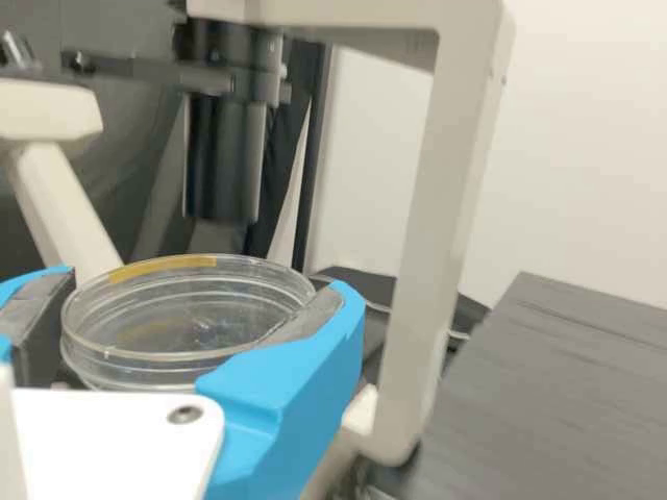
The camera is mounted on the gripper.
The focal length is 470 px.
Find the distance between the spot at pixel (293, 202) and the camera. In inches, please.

It's roughly 49.5 inches from the lens.

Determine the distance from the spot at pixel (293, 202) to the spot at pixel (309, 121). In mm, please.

Best guess: 218 millimeters.

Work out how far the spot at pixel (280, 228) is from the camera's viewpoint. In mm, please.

1293 millimeters, roughly.

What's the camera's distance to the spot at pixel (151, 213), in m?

The spot at pixel (151, 213) sits about 0.957 meters away.

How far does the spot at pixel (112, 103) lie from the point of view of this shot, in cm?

It's roughly 77.3 centimeters from the lens.

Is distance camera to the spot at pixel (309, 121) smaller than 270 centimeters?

Yes.

